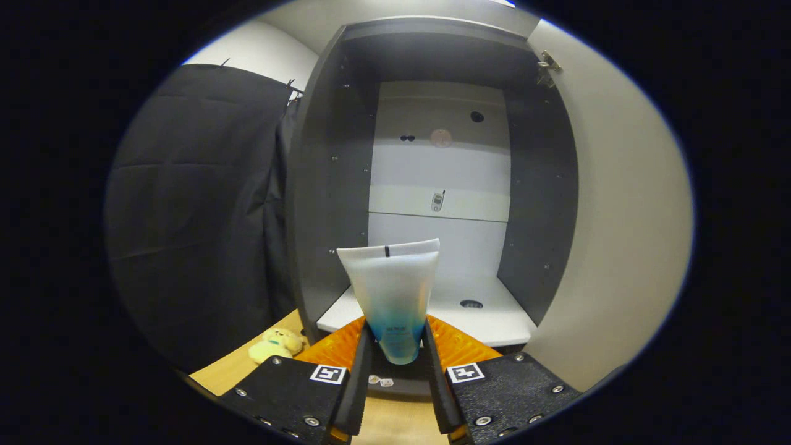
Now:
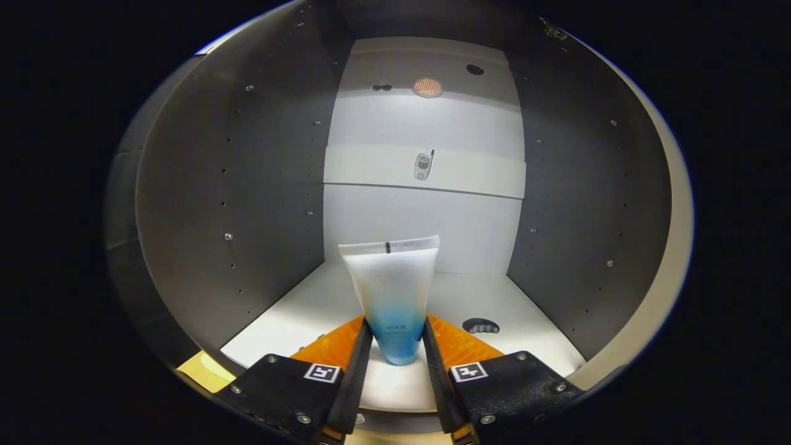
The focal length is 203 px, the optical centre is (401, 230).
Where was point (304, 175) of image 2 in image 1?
[358, 209]
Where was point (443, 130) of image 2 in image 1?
[451, 174]
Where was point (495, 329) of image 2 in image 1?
[480, 306]
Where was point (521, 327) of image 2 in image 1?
[498, 307]
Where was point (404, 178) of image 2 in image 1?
[424, 210]
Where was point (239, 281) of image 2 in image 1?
[329, 277]
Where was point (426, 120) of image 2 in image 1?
[440, 167]
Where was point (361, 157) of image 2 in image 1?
[395, 195]
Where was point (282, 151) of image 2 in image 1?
[348, 195]
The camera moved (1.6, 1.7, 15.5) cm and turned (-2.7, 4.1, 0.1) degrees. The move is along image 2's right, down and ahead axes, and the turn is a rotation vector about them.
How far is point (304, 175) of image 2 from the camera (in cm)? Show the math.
Match in image 1: (358, 209)
Lens distortion: too large to triangulate
Estimated depth ≈ 24.9 cm
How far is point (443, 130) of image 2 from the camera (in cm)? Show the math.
Match in image 1: (451, 174)
Lens distortion: too large to triangulate
Estimated depth ≈ 28.4 cm
